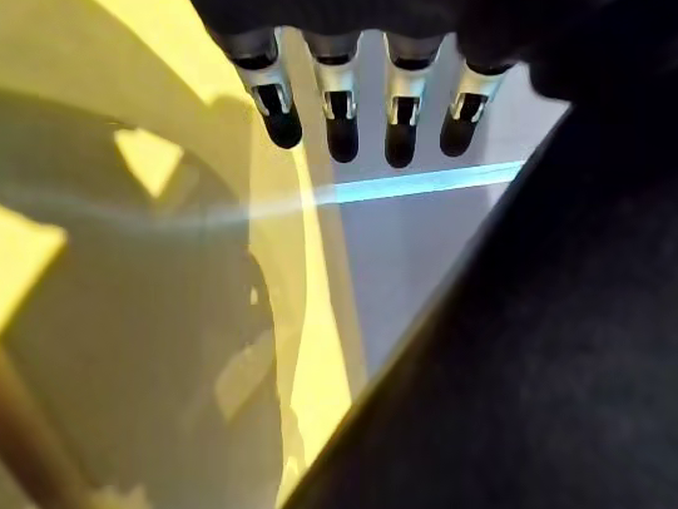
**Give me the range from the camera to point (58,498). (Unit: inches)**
3.7 inches

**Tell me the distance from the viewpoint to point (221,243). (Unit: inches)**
6.4 inches

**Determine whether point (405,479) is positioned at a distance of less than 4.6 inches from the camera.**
Yep

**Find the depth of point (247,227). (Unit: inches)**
7.3 inches

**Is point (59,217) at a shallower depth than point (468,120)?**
Yep

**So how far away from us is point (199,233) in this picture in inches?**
5.8 inches

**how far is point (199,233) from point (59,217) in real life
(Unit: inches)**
2.0 inches

